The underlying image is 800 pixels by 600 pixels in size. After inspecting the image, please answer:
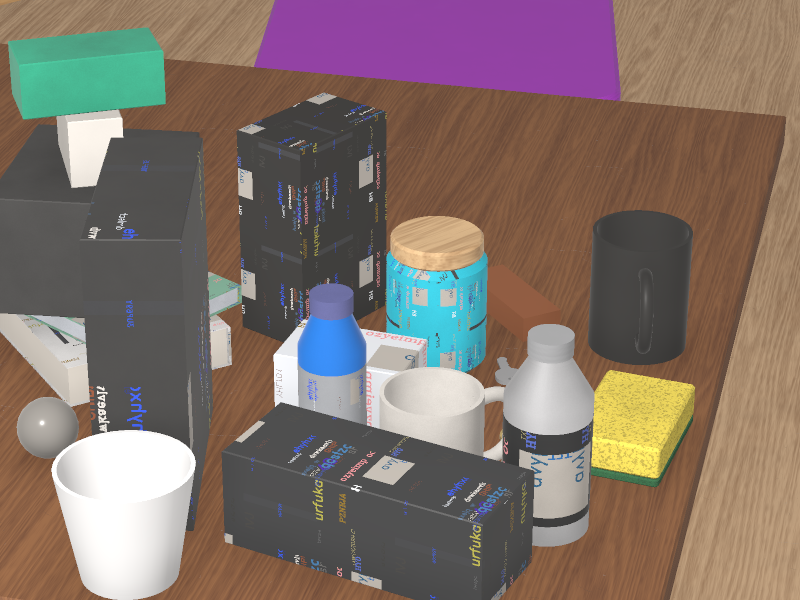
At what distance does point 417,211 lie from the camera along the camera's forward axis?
196.6cm

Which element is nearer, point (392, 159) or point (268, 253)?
point (268, 253)

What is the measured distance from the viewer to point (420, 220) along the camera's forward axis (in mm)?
1698

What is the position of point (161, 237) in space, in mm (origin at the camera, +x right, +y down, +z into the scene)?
(-148, -39, 1413)

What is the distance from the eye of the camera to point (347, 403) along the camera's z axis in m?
1.552

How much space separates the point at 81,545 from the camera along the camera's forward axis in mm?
1419

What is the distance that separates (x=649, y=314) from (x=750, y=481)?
115.0 centimetres

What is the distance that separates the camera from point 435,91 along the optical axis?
2.220m

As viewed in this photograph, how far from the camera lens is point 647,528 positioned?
151.1cm

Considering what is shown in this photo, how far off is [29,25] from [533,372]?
2915 millimetres

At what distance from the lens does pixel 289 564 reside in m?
1.471

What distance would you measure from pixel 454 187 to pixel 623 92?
76.73 inches

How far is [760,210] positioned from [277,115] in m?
0.480

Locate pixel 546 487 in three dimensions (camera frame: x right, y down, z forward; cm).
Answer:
(9.5, 12.1, 147.0)

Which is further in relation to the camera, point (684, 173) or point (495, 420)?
point (684, 173)

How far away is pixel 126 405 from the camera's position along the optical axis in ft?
4.800

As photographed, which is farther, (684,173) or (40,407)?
(684,173)
